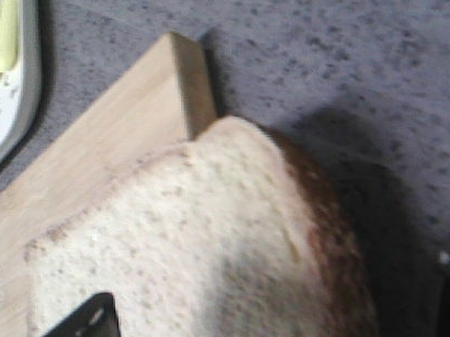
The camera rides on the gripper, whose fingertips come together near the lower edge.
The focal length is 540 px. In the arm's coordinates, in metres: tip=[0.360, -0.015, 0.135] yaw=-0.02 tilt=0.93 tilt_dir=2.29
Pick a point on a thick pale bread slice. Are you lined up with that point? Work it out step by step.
Thick pale bread slice: pixel (222, 245)
Going straight down, the gripper lands at: (298, 325)
Error right in the picture ≈ -0.023 m
Error up in the picture ≈ 0.020 m
Picture right, in the arm's axes = (cos(yaw), sin(yaw)) = (cos(-0.02), sin(-0.02)) = (1.000, -0.020)
Picture up, in the arm's axes = (-sin(yaw), cos(yaw)) = (0.020, 1.000)
Move = error right * picture right + error up * picture up = -0.023 * (1.000, -0.020) + 0.020 * (0.020, 1.000) = (-0.023, 0.020) m
Target = tip + move = (0.360, -0.015) + (-0.023, 0.020) = (0.337, 0.005) m
Distance to move = sqrt((-0.023)^2 + 0.020^2) = 0.030 m
Lined up (within 0.02 m)? 0.030 >= 0.02, so no
